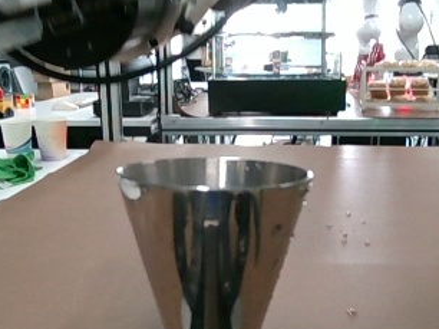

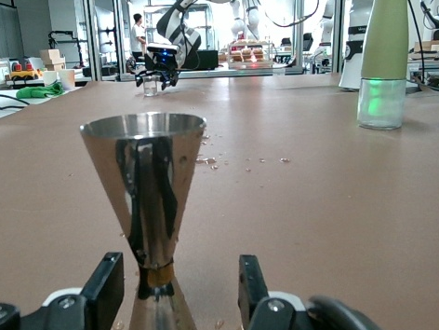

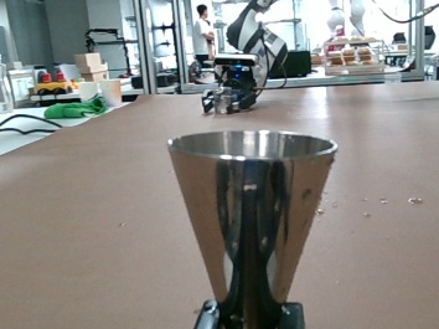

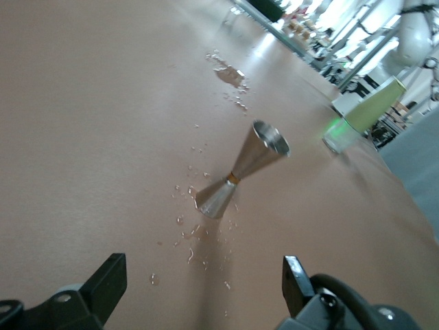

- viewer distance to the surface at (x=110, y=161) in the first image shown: 114.6 centimeters
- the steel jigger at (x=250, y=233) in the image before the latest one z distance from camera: 11.6 centimeters
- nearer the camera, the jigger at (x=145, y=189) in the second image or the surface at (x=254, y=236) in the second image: the jigger at (x=145, y=189) in the second image
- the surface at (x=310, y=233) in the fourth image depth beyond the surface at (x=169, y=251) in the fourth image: 16.0 centimeters
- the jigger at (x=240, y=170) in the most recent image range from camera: 27.5 centimeters
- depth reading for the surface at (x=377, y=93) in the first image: 219.3 centimeters
